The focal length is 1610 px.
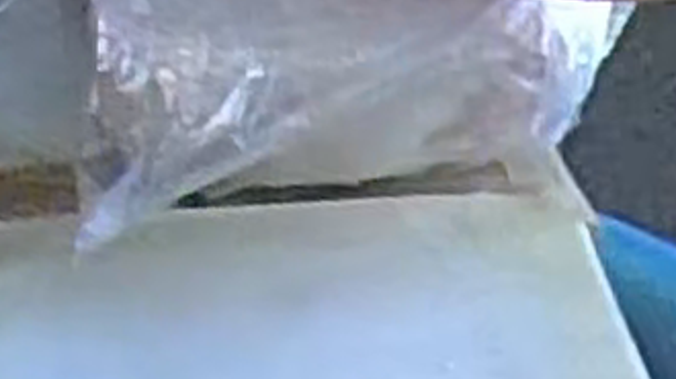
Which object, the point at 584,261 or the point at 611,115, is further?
the point at 611,115

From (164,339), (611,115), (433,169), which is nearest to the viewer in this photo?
(164,339)

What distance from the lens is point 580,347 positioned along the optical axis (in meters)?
0.37

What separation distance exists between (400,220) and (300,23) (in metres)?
0.06

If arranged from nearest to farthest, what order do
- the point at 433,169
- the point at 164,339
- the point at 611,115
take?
the point at 164,339, the point at 433,169, the point at 611,115

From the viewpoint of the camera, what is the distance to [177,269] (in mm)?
374

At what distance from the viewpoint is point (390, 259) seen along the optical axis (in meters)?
0.38

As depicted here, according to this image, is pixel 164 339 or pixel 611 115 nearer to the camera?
pixel 164 339

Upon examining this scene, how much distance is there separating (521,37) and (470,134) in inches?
1.09

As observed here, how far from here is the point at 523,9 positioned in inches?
14.73

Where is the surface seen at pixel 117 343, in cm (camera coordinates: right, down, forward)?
(-4.8, 3.4, 35.6)

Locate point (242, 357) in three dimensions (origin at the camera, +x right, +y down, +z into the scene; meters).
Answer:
(-0.021, 0.037, 0.358)

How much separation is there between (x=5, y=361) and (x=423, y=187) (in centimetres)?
11.1

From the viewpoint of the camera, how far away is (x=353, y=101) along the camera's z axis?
367mm

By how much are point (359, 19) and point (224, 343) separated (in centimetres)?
7.9

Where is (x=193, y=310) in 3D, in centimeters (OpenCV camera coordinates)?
(-3.3, 2.7, 36.6)

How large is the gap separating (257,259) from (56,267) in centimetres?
4.6

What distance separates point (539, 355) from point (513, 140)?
0.187 feet

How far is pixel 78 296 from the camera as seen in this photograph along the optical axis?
36.5 cm

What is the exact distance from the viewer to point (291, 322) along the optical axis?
1.208 feet

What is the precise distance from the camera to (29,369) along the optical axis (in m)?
0.35

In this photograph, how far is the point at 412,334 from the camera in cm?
36.8

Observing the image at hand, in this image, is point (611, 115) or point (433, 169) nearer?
point (433, 169)
